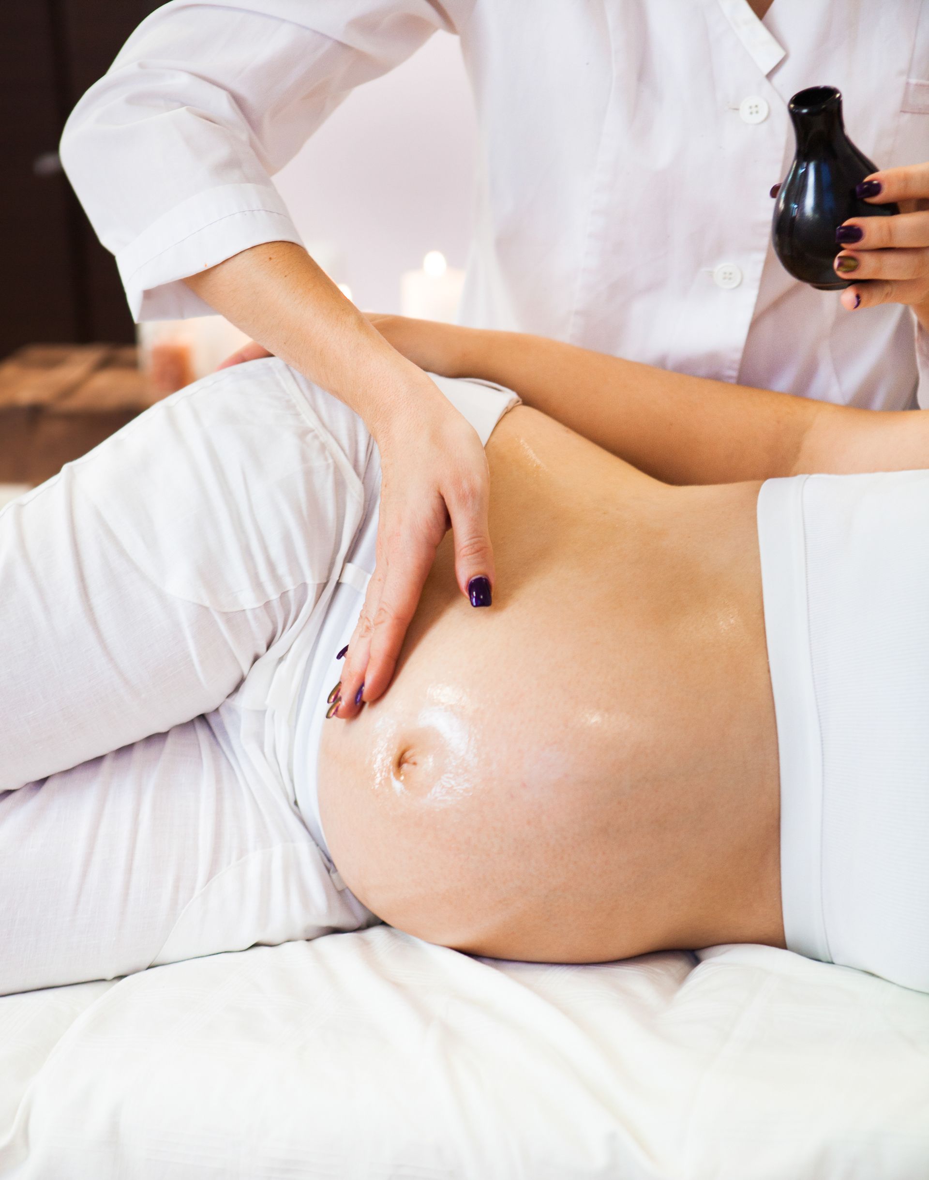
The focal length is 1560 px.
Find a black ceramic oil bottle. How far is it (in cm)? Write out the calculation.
Position in the image: (821, 190)
Opposite edges: (814, 284), (828, 86)
Span in the image = √((828 − 814)² + (284 − 86)²) = 198 px
Real span ≈ 12.5 cm
Distance = focal length × real span / span in the image = 1560 × 12.5 / 198 = 98.5 cm
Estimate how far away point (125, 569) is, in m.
0.967
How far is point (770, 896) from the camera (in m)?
0.929
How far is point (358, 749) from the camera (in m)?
0.942
